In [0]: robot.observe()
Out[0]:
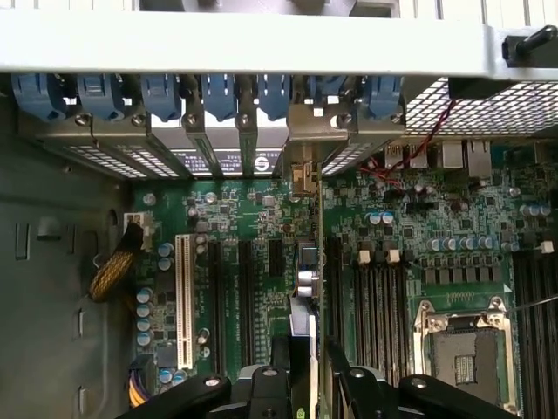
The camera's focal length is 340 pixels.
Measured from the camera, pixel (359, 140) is 5.9 inches away.
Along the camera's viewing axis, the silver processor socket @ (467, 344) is 9.7 inches out.
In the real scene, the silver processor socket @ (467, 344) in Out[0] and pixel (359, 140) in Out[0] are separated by 7.5 inches, point to point.
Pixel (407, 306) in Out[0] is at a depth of 9.7 inches.
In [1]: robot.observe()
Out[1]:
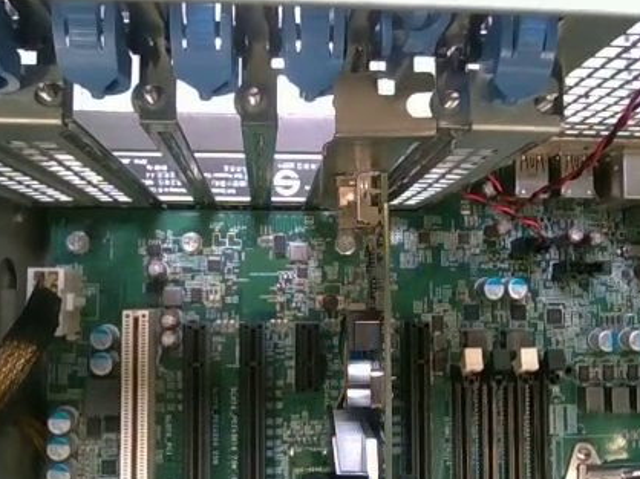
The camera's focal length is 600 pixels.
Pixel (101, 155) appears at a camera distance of 5.9 inches.
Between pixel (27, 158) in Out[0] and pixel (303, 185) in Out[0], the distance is 4.7 inches.
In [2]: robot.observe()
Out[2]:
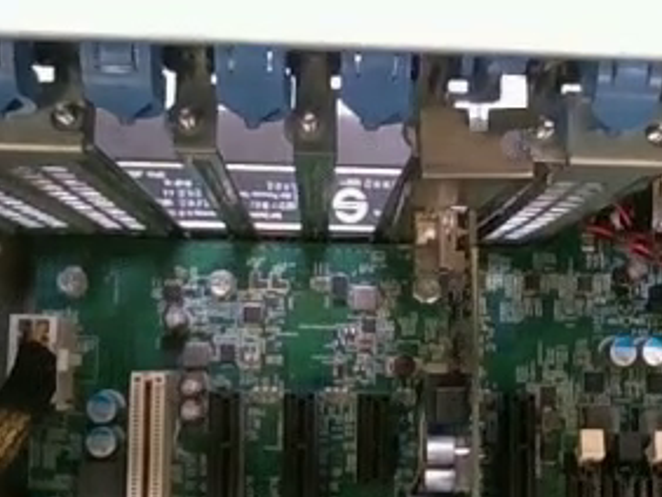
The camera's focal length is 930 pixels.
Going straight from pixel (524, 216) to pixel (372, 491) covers 3.7 inches.
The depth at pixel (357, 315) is 10.5 inches.
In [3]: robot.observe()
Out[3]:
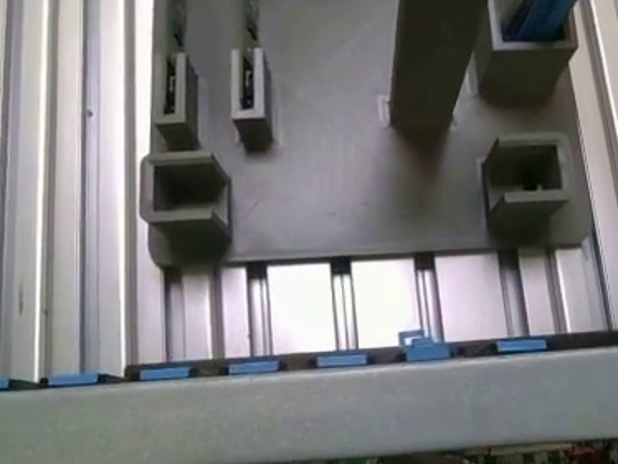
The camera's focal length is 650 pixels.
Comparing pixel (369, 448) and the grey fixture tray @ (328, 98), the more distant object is the grey fixture tray @ (328, 98).
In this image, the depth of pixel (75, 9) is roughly 14.0 inches.
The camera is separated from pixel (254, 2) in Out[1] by 3.2 inches.
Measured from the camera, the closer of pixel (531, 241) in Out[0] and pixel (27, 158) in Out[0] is pixel (27, 158) in Out[0].
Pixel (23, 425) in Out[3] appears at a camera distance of 4.9 inches.
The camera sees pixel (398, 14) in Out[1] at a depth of 4.6 inches.
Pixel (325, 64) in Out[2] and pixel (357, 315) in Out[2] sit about 4.8 inches from each other.
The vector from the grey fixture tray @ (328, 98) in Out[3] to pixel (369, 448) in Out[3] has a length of 9.1 inches.
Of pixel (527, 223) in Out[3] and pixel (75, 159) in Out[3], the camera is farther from pixel (75, 159) in Out[3].
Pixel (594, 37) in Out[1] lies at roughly 4.6 inches from the camera.
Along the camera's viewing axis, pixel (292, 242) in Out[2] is 10.6 inches out.
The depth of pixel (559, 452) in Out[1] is 9.1 inches.
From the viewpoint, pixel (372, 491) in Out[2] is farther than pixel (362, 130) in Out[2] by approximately 3.7 inches.
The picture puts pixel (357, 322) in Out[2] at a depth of 10.5 inches.
